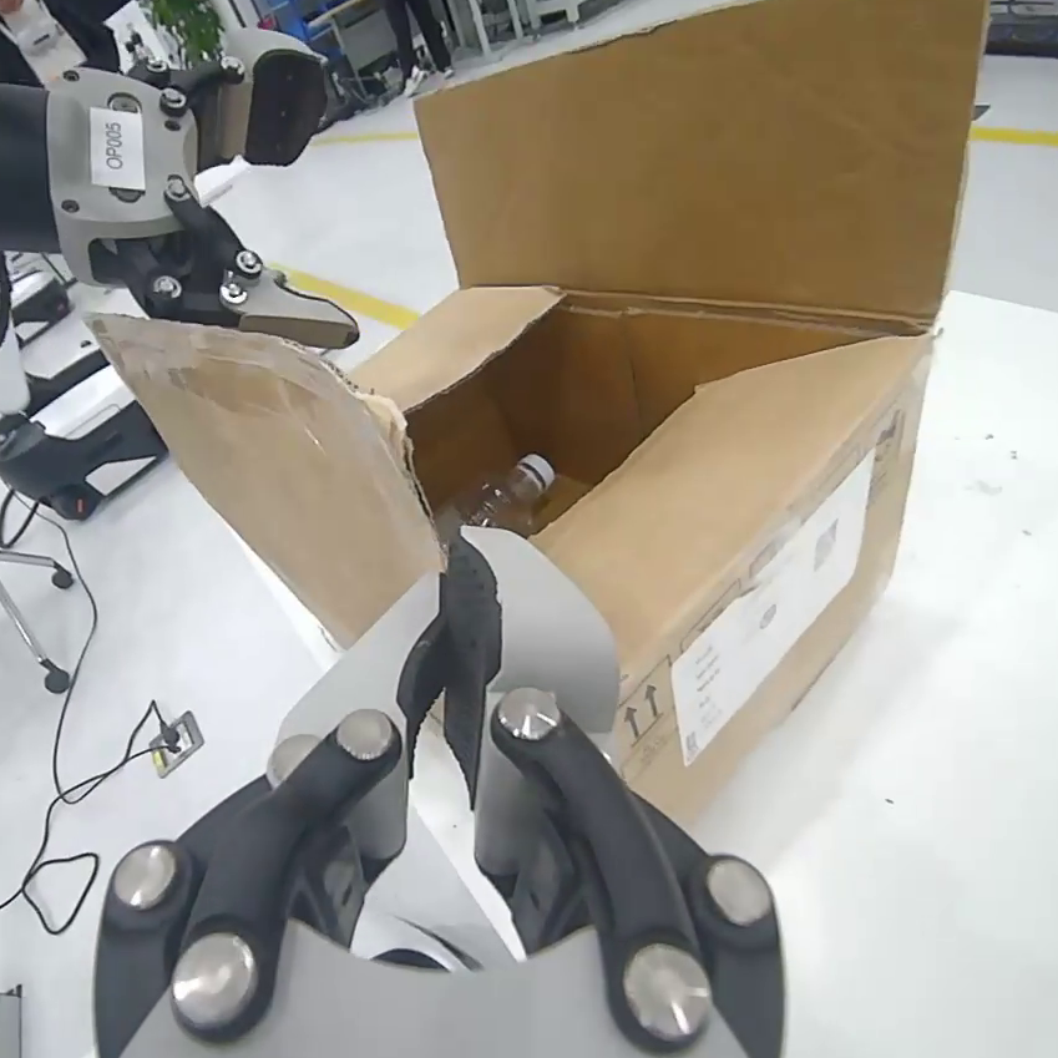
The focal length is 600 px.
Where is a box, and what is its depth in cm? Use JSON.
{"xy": [702, 222], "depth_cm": 27.1}
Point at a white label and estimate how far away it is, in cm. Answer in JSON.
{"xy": [757, 628], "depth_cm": 23.1}
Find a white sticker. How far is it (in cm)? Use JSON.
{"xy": [114, 131], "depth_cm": 21.0}
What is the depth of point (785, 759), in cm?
31.0
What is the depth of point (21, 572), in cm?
205.3
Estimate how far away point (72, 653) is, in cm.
165.9
